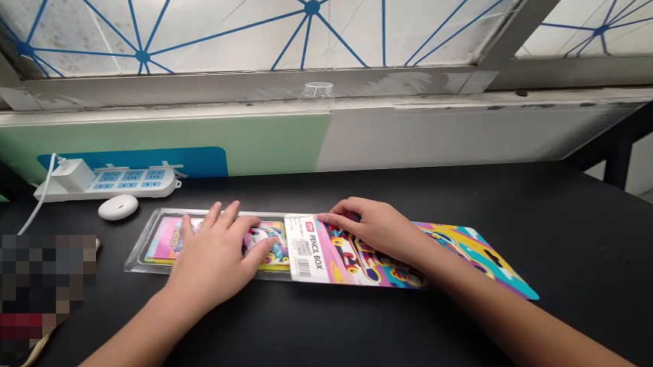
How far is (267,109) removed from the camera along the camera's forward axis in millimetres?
390

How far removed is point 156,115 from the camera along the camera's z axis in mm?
331

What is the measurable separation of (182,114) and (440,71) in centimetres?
47.4

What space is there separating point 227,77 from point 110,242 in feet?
1.313

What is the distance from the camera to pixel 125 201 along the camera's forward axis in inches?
12.35

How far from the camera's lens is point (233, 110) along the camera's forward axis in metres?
0.376

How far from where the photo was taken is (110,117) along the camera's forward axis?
30.2 cm

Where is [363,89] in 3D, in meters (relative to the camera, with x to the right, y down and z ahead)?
(0.068, -0.231, 0.467)

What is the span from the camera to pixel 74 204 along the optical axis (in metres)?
0.312

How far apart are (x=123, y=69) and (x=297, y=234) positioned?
0.432 m

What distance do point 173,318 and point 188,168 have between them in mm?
326

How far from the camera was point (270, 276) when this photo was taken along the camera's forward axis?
291 millimetres

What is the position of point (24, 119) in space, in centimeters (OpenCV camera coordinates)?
(-49.2, -13.4, 24.6)

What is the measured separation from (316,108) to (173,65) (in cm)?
25.6

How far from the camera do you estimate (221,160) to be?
43.6 centimetres

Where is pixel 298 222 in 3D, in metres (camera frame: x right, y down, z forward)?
(-0.040, 0.073, 0.361)

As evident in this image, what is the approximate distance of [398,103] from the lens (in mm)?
466
